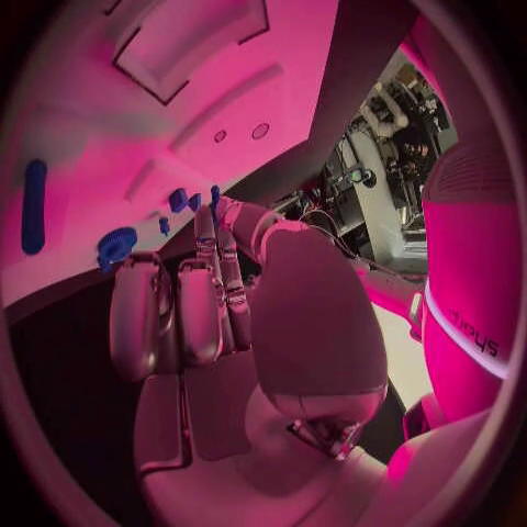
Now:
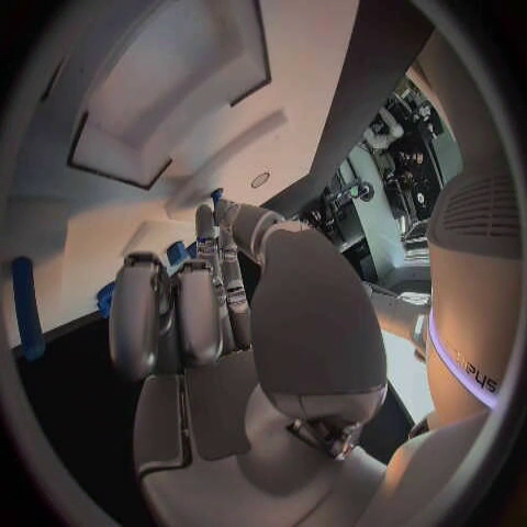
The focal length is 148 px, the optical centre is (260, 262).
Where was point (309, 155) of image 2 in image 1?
[307, 116]
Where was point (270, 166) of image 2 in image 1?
[270, 119]
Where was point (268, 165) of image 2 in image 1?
[267, 118]
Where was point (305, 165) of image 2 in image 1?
[304, 127]
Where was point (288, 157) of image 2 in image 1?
[286, 113]
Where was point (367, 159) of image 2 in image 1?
[370, 147]
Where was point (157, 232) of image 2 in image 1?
[162, 172]
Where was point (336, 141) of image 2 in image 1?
[333, 106]
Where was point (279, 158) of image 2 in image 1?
[278, 112]
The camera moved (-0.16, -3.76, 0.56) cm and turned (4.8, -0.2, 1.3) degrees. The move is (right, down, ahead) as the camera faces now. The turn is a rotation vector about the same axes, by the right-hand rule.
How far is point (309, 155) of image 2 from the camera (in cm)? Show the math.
Same point in image 1: (307, 116)
Lens distortion: too large to triangulate
Depth by eye ≈ 16.9 cm
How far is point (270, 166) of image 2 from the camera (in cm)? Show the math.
Same point in image 1: (270, 119)
Lens distortion: too large to triangulate
Depth by eye ≈ 14.3 cm
